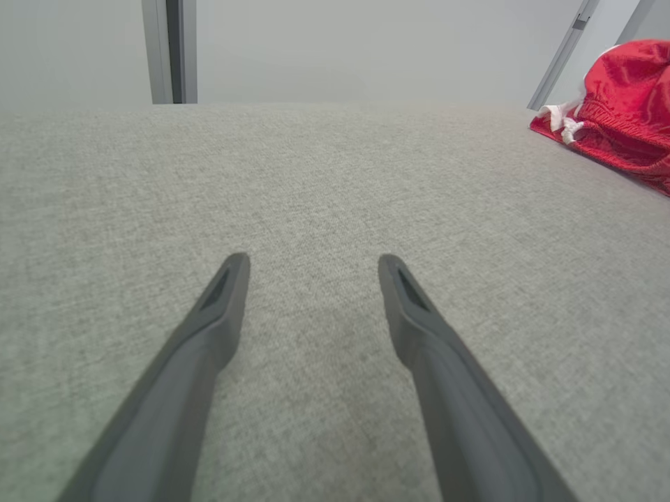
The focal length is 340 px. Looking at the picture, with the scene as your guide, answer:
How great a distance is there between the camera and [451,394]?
0.065 meters

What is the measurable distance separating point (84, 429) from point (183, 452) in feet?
0.107

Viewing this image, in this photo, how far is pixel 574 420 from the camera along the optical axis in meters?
0.101

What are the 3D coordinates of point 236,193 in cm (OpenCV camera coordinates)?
(-4.3, -2.5, 14.8)

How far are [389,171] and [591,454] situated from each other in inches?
5.80

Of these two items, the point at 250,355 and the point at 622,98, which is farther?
the point at 622,98

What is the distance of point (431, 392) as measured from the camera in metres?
0.070

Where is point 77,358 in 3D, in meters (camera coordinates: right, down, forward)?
(-0.067, 0.028, 0.085)

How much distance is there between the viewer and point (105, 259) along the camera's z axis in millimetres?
110

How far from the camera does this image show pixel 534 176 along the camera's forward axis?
0.232m

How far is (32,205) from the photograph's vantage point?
121mm

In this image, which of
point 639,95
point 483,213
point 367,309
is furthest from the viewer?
point 639,95

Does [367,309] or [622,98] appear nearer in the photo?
[367,309]

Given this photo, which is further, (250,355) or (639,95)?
(639,95)

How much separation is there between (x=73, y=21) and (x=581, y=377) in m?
0.583

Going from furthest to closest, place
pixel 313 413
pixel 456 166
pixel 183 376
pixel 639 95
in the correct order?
pixel 639 95
pixel 456 166
pixel 313 413
pixel 183 376

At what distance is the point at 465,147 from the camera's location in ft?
0.810

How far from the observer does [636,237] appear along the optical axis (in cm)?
19.7

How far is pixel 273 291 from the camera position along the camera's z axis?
11.3cm

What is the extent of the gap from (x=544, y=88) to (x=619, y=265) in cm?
97.4

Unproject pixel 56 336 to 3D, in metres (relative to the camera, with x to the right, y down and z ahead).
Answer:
(-0.075, 0.023, 0.088)

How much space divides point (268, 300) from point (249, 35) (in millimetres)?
544

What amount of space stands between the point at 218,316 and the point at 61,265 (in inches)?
2.65
